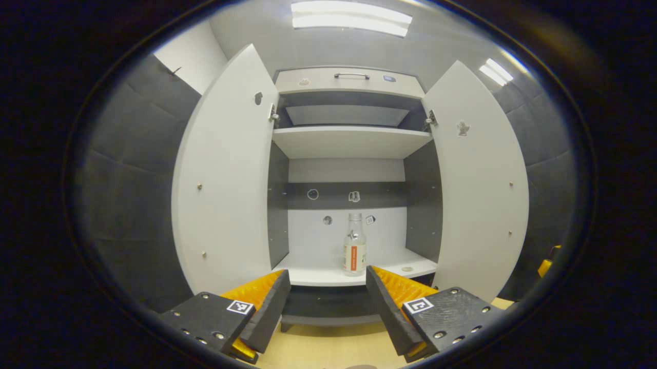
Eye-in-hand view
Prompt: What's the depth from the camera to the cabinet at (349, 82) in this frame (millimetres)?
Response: 470

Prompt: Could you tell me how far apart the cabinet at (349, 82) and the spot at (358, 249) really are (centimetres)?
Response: 62.8

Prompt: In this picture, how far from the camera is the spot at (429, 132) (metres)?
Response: 0.449

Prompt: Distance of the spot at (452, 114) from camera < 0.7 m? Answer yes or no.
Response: Yes

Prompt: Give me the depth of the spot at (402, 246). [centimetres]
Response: 65.5

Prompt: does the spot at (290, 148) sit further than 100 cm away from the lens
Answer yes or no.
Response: No

